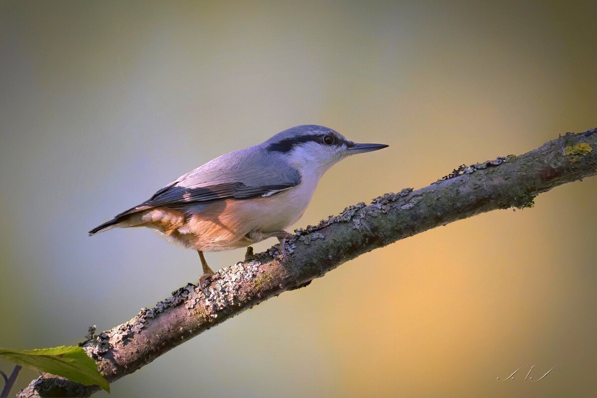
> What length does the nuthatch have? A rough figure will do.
5in.
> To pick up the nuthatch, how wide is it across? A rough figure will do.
2in.
